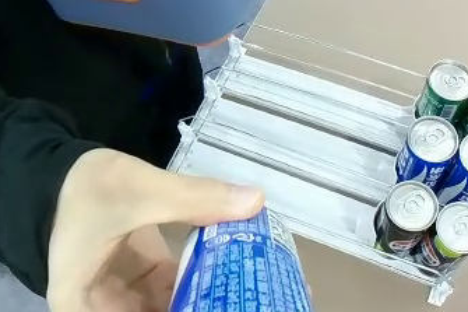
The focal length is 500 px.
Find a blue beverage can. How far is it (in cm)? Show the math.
Location: (428, 153)
Endpoints: (406, 143), (450, 162)
Apparent size = √((450 − 406)² + (162 − 143)²) = 48 px
Real size ≈ 4.7 cm
Distance from the camera = focal length × real size / apparent size = 500 × 4.7 / 48 = 49.0 cm
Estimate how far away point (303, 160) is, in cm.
62.7
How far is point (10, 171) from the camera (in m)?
0.253
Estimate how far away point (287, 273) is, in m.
0.150
